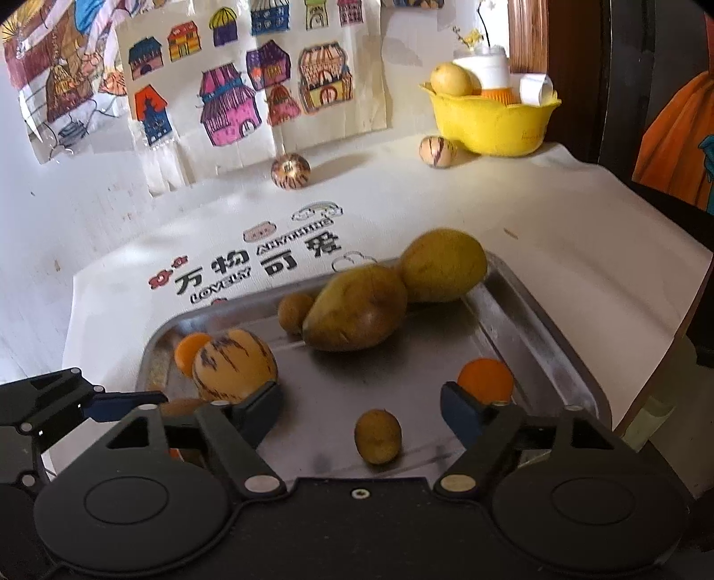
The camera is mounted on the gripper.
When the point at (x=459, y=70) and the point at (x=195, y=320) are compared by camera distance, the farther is the point at (x=459, y=70).
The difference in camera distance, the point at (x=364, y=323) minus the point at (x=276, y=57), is -136 millimetres.
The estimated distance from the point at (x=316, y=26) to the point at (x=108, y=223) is 401 millimetres.
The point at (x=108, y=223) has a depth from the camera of 366 millimetres.
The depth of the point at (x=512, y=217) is 321 millimetres.
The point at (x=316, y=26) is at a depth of 332 millimetres.
